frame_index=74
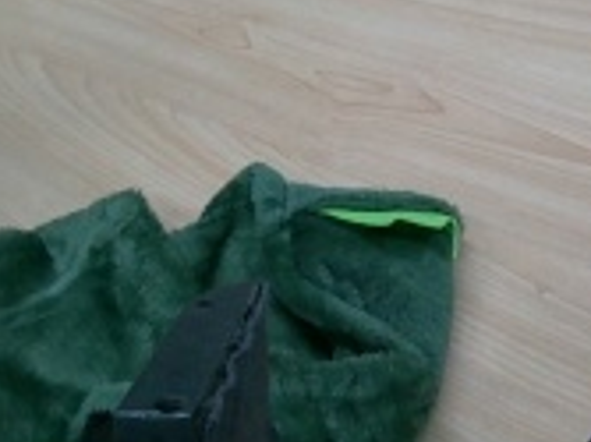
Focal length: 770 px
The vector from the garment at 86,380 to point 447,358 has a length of 10.5 cm.
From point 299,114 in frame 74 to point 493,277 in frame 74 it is 11.3 cm.
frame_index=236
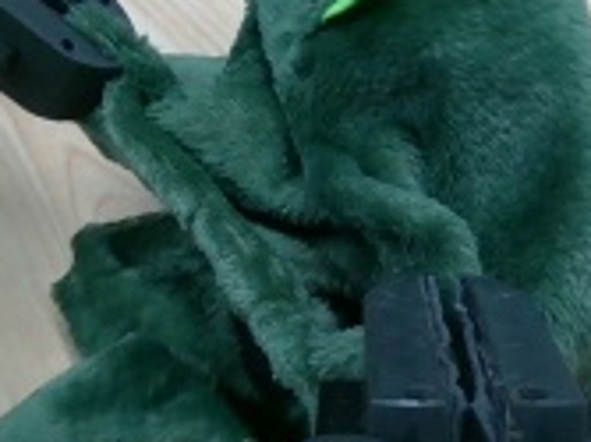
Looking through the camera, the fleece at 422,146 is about 14.5 cm away.
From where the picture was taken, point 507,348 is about 8.2 cm away.
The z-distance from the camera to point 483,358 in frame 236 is 8.3 cm.
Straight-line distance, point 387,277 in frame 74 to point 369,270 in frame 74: 0.6 cm.
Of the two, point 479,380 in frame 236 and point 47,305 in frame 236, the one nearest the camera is point 479,380 in frame 236.
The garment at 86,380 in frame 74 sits 22.5 cm from the camera.
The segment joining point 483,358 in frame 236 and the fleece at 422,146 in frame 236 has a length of 6.9 cm.
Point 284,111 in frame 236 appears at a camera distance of 16.1 cm.
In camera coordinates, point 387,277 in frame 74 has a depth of 22.3 cm.
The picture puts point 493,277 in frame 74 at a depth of 24.3 cm.
